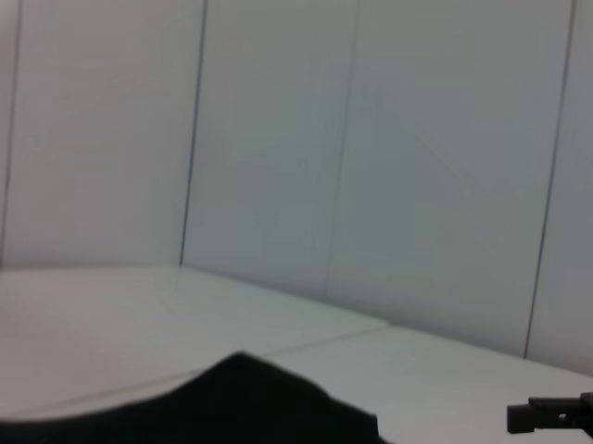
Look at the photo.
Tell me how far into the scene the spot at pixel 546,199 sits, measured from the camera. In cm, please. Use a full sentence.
In this image, the depth of the spot at pixel 546,199 is roughly 83.4 centimetres.
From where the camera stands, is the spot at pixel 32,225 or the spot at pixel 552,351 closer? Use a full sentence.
For the spot at pixel 32,225 versus the spot at pixel 552,351, closer to the camera is the spot at pixel 552,351.
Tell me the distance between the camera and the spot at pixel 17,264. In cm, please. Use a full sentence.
Looking through the camera, the spot at pixel 17,264 is about 105.2 centimetres away.
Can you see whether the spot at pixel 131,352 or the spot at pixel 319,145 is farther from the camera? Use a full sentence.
Of the spot at pixel 131,352 and the spot at pixel 319,145, the one sitting further away is the spot at pixel 319,145.
